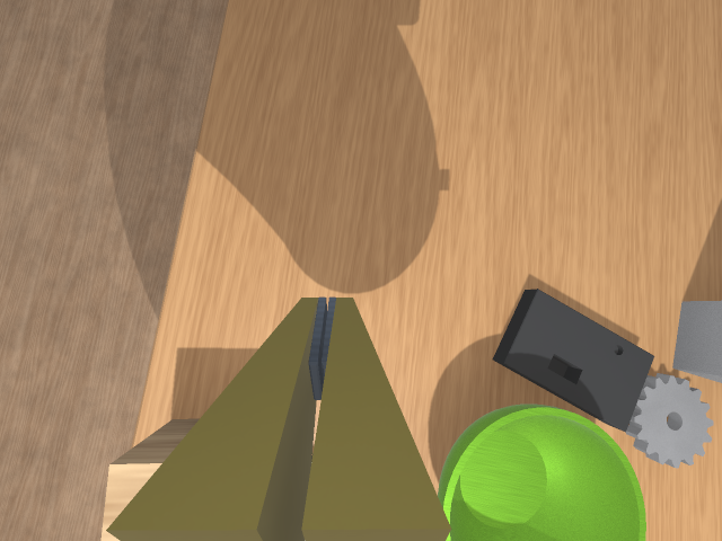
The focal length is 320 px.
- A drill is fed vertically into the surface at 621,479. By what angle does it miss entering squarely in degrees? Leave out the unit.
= 82
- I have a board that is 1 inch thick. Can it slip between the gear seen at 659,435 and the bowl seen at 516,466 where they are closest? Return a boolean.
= True
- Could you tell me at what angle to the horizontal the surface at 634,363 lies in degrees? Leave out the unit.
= 0
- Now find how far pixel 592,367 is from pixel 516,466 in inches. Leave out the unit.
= 3
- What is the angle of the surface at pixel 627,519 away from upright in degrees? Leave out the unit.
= 7
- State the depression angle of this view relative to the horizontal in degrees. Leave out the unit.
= 81
